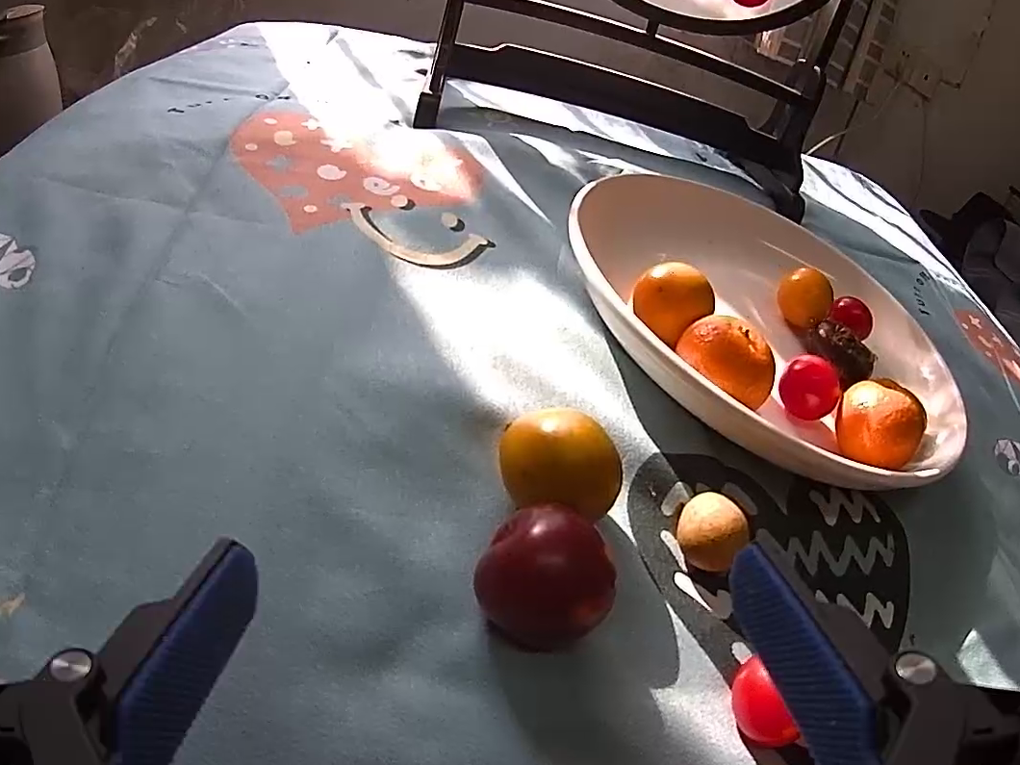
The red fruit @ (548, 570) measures 38 mm across.
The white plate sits 341 mm from the camera.
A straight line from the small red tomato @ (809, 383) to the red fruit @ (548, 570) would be 170 mm long.
